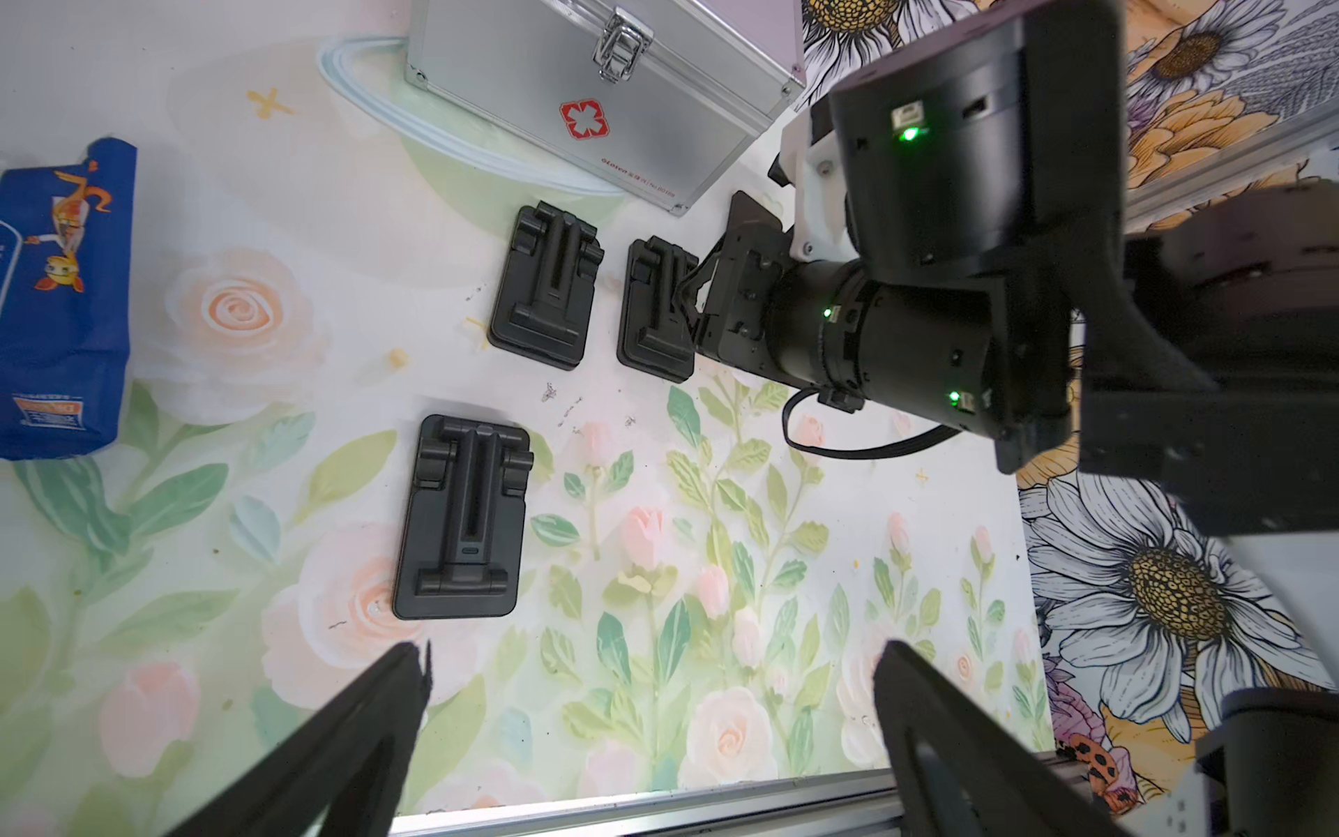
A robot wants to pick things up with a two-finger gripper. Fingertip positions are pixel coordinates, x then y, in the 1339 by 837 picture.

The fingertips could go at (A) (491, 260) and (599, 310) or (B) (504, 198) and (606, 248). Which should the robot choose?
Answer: A

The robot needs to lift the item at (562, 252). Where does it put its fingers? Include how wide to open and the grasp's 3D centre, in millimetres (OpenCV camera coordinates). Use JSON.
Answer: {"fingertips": [[489, 263], [600, 308]], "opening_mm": 90, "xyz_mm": [-84, -86, 367]}

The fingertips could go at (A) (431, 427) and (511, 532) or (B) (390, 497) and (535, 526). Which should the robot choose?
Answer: B

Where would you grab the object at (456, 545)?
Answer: [[386, 508], [536, 521]]

